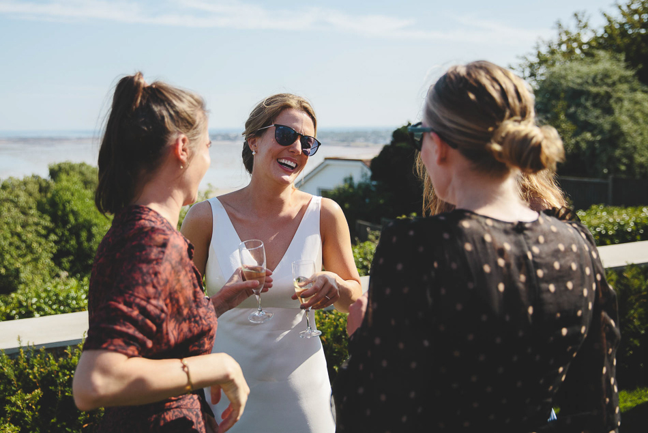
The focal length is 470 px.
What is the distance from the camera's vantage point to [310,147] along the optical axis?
321cm

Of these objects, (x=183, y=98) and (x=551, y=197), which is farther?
(x=551, y=197)

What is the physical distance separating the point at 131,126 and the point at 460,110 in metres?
1.15

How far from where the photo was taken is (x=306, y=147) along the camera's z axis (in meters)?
3.18

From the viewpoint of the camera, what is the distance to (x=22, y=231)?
64.2 ft

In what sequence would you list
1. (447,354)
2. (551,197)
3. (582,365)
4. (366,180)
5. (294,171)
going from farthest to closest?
(366,180) > (294,171) > (551,197) > (582,365) > (447,354)

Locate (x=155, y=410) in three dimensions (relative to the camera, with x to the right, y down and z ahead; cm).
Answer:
(-61, 70, 171)

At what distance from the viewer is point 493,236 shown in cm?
146

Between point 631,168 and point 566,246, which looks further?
point 631,168

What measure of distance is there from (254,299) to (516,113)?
1.94 metres

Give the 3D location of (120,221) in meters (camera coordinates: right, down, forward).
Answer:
(-0.71, 0.02, 1.65)

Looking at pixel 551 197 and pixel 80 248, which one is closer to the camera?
pixel 551 197

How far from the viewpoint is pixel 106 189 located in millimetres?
1768

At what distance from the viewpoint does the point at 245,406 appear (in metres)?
2.83

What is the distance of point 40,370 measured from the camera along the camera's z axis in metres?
3.54

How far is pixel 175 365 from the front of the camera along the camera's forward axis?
5.18ft

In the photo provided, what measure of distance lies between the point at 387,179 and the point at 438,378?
85.2ft

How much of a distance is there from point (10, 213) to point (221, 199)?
20802mm

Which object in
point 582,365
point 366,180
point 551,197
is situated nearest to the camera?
point 582,365

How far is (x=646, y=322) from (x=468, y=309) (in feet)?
17.2

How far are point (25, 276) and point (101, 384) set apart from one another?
19.4 m

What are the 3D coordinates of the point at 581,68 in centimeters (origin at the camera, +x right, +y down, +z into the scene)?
(1460, -837, 2675)

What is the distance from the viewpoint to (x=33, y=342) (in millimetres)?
3896
